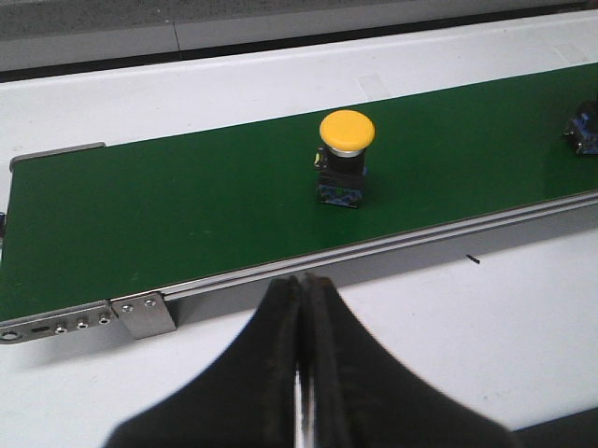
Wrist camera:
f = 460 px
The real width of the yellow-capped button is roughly 4 centimeters.
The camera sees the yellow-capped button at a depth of 32 centimeters.
